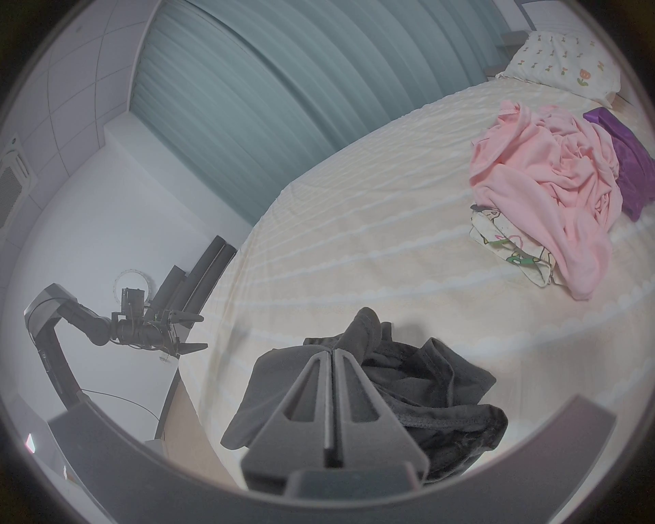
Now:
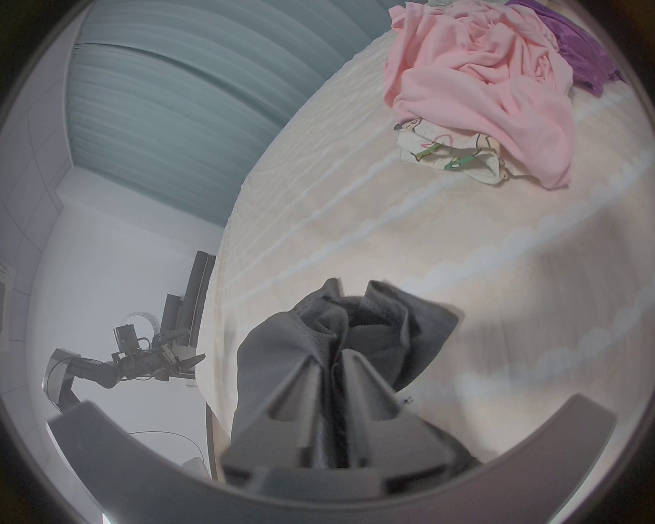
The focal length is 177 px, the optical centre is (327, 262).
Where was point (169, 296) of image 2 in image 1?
[175, 268]
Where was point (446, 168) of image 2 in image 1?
[508, 260]
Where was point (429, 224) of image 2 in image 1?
[485, 303]
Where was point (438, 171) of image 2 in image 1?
[500, 259]
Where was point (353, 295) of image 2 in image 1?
[408, 344]
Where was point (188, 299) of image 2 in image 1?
[192, 276]
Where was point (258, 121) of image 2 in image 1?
[316, 136]
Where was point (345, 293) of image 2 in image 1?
[397, 339]
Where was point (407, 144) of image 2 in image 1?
[481, 228]
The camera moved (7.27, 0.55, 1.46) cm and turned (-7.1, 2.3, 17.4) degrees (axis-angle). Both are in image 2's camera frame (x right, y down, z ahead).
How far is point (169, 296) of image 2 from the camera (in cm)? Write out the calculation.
Match in image 1: (175, 268)
Lens distortion: too large to triangulate
Depth by eye ≈ 162.8 cm
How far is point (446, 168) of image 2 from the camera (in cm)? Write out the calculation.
Match in image 1: (508, 260)
Lens distortion: too large to triangulate
Depth by eye ≈ 12.6 cm
